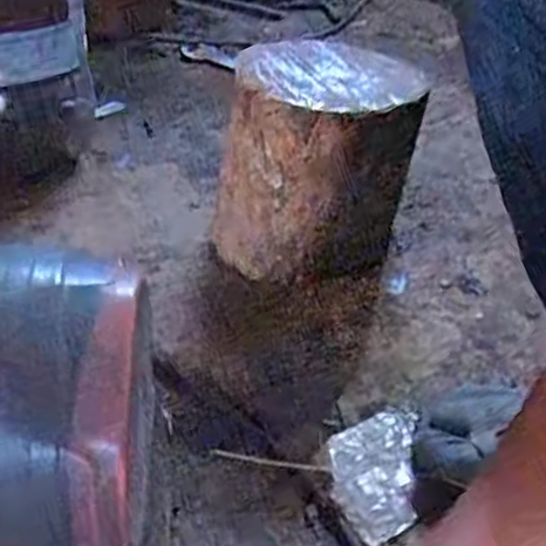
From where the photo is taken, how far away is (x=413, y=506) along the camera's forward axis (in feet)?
1.80

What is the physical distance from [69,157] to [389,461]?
0.59 metres

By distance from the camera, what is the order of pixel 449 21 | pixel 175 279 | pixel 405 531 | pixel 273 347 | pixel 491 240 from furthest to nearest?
pixel 449 21
pixel 491 240
pixel 175 279
pixel 273 347
pixel 405 531

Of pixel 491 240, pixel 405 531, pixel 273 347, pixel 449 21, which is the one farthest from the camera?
pixel 449 21

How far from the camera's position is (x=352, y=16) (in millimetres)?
1483

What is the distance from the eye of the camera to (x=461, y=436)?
0.57m

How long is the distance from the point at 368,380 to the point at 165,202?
35.4cm

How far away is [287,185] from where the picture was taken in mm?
691

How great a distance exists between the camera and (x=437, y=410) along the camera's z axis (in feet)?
2.01

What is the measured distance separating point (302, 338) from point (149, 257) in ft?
0.67

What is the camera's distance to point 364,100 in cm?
67.3

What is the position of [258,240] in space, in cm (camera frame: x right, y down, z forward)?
(-1.5, -3.2, 74.0)

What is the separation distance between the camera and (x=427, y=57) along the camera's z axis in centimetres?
133.5

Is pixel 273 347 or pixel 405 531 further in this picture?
pixel 273 347

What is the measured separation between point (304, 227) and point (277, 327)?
99 mm

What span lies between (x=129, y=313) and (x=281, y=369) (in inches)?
17.67

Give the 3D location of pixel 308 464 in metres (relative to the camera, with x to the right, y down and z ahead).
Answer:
(0.027, 0.145, 0.571)

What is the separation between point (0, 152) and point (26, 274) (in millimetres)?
722

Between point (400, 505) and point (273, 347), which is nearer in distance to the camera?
point (400, 505)

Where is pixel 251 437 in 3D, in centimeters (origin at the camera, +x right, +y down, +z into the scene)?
(-1.7, 12.9, 59.2)

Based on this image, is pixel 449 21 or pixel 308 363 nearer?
pixel 308 363

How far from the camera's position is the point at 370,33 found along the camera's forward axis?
1435 mm

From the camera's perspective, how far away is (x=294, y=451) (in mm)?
581
